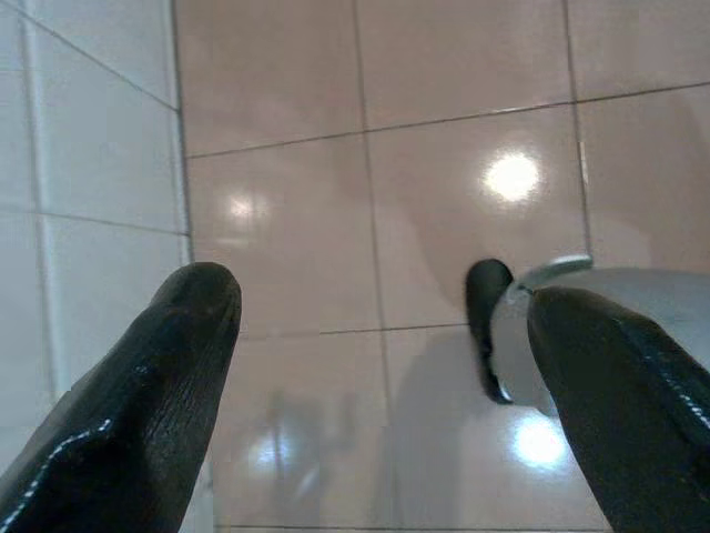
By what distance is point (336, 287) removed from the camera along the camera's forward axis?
676 mm

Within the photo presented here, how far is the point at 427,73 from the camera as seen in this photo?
0.645m

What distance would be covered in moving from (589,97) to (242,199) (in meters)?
0.513

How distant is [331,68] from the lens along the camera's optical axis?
673 mm

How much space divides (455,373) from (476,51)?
1.486 ft

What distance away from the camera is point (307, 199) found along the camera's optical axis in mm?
682

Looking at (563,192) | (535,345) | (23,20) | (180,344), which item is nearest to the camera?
(180,344)

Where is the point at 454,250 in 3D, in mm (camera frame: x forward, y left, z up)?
(641, -136, 23)

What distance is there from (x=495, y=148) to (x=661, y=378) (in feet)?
1.998

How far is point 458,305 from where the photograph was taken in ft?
2.105

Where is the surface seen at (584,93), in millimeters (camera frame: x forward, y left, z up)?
(605, -303, 231)

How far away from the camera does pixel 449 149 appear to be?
640mm

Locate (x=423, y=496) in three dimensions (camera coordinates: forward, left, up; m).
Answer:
(0.661, -0.096, -0.335)

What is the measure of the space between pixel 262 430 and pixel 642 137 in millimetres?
680

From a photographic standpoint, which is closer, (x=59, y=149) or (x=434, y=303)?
(x=59, y=149)

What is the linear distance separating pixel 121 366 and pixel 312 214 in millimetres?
626

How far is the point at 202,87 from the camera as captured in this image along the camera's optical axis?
0.713 meters

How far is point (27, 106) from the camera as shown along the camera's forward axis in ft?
1.483

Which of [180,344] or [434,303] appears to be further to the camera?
[434,303]

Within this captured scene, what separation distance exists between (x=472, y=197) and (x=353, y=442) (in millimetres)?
398

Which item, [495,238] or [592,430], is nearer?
[592,430]

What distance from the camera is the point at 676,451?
2.47 inches

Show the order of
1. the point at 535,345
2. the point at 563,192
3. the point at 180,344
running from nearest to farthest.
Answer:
the point at 180,344
the point at 535,345
the point at 563,192
